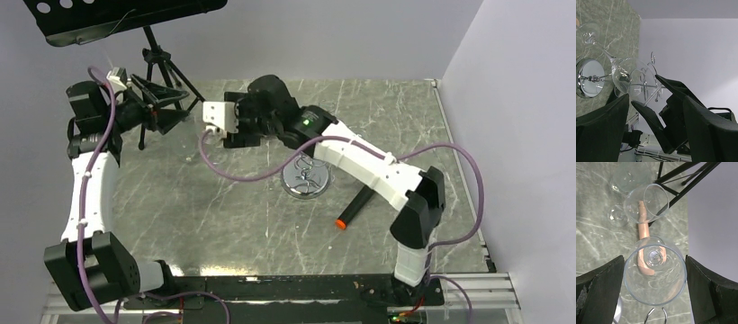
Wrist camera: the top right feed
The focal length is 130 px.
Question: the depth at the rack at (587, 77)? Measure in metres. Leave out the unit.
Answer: 0.477

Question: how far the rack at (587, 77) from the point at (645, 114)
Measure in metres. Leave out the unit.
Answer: 0.319

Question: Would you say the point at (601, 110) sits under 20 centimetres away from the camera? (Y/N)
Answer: Y

